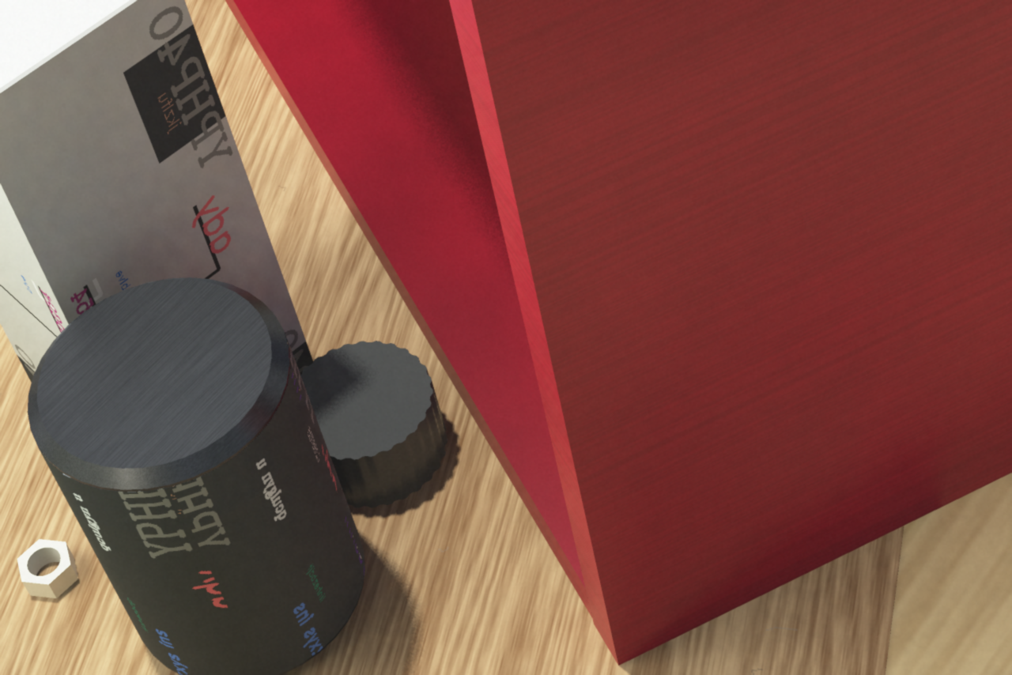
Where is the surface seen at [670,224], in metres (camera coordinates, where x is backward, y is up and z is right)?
(-0.511, 0.027, 0.039)

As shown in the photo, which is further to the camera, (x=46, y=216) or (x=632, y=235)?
(x=46, y=216)

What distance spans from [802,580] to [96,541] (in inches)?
8.20

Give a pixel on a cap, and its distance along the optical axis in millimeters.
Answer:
(377, 420), 676 millimeters

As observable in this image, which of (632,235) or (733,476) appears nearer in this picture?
(632,235)

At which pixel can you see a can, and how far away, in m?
(200,477), 0.571 m

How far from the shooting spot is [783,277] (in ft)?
1.784

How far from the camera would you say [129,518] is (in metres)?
0.583

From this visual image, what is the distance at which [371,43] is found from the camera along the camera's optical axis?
2.631 ft

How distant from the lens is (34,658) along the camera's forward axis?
671 mm

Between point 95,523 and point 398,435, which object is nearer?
point 95,523

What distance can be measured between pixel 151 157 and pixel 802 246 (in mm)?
194

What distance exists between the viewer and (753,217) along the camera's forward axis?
0.523m

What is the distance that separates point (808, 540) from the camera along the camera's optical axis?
0.634 meters

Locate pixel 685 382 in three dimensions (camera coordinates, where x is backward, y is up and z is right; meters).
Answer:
(-0.556, -0.012, 0.046)

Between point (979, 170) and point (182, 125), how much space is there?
22.4 cm

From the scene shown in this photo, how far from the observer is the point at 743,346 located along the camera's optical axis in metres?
0.556

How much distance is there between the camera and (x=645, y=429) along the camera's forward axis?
1.846ft

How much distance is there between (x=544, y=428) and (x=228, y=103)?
21.8 centimetres
